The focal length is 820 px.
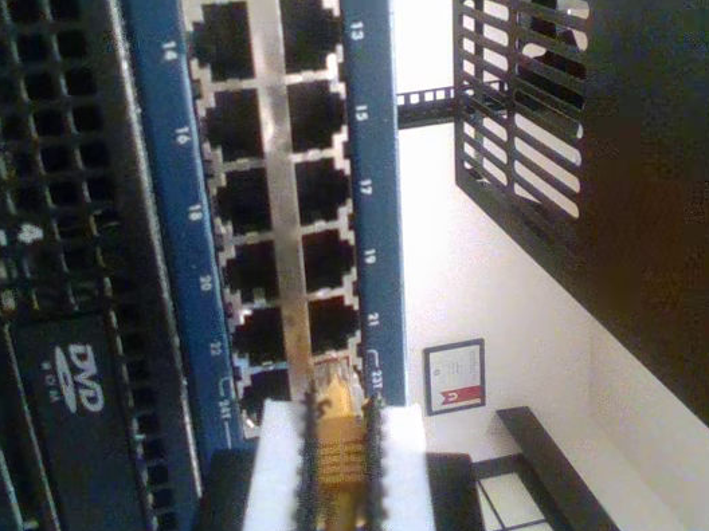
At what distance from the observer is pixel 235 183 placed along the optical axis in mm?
143

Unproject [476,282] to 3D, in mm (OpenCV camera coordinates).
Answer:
(563, 78, 3792)

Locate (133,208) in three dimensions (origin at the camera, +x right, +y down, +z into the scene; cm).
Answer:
(-3.4, -0.9, 12.7)

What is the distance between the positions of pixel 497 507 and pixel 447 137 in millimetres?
1692

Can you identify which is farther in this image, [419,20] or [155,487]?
[419,20]

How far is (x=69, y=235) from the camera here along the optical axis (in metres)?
0.126

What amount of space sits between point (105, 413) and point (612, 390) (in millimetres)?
4090

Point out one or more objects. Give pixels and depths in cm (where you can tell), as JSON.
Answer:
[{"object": "yellow-orange cable", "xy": [337, 451]}, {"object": "blue switch", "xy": [145, 4], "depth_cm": 12.4}]

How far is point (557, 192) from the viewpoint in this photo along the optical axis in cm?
45.0

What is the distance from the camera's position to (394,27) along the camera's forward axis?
0.135 m

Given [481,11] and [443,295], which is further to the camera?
[443,295]

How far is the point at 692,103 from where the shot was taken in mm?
305

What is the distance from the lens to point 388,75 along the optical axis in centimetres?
13.8

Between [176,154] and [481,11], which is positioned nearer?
[176,154]

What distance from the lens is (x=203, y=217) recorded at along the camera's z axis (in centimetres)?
14.1

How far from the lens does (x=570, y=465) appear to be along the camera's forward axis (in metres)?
3.882

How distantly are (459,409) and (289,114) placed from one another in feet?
13.438

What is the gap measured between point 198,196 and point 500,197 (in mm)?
405
